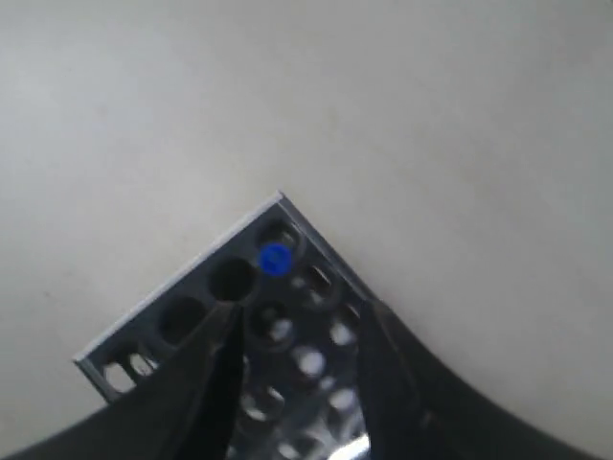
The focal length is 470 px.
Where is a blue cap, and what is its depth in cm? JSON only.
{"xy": [275, 257], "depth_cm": 16.7}
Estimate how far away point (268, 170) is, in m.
0.288
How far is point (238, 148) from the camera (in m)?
0.290
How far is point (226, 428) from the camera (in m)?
0.100
